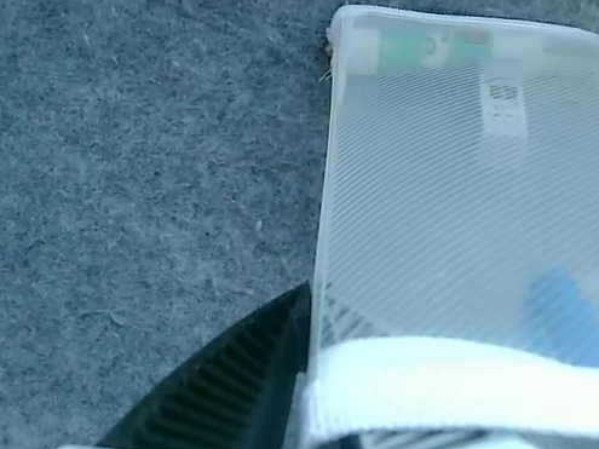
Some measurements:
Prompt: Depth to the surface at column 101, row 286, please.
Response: 0.253 metres

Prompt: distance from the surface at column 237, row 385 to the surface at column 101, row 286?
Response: 0.171 metres

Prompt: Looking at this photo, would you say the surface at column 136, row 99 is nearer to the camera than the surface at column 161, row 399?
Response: no

